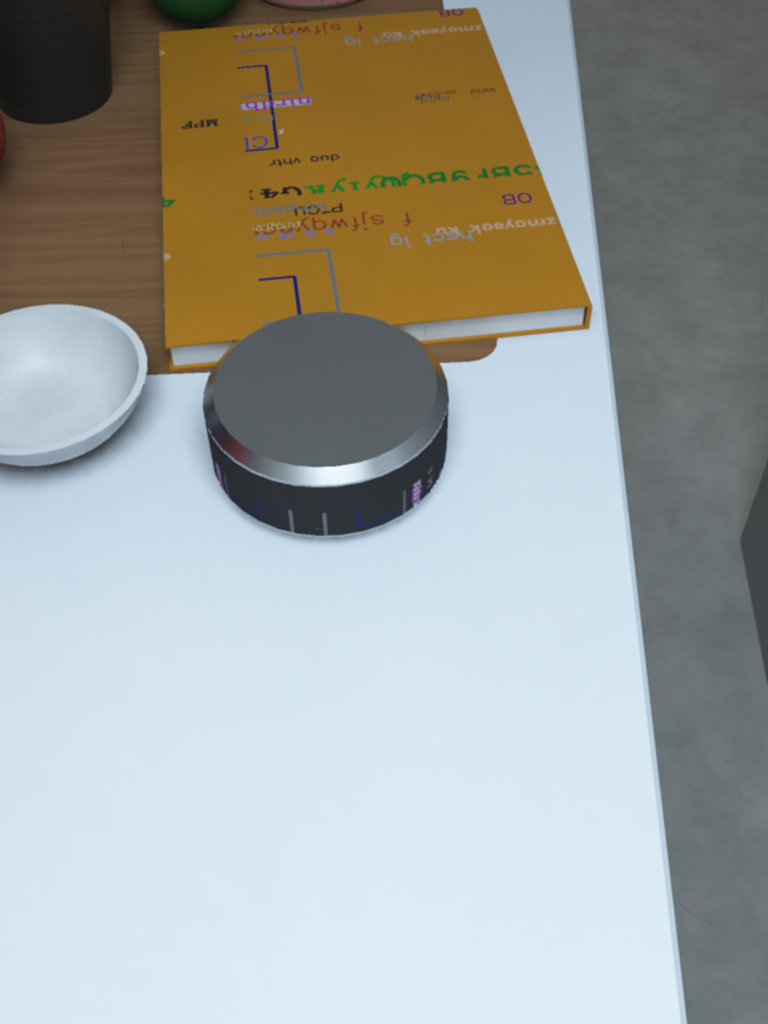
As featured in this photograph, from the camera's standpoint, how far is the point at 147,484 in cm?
41.9

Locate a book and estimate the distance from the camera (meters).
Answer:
(353, 185), 0.513 meters

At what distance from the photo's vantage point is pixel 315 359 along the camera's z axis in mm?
409

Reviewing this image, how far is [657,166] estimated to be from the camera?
5.535 feet

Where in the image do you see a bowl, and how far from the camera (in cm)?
[64, 381], 44.7 cm

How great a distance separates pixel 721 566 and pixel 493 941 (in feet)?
3.161

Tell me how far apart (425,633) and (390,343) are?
0.107 metres

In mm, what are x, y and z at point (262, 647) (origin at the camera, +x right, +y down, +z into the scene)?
(-39, 43, 373)

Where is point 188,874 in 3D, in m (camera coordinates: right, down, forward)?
(-0.054, 0.101, 0.324)

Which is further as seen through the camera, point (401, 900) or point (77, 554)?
point (77, 554)

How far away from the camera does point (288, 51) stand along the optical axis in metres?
0.589

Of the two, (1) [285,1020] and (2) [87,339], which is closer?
(1) [285,1020]

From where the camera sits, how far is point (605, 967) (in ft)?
1.006

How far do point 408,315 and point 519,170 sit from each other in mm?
110

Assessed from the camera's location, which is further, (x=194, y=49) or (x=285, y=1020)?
(x=194, y=49)

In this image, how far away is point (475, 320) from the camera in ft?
1.509

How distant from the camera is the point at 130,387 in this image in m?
0.430

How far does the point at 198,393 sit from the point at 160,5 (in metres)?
0.276

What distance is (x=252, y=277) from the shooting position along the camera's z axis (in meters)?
0.473
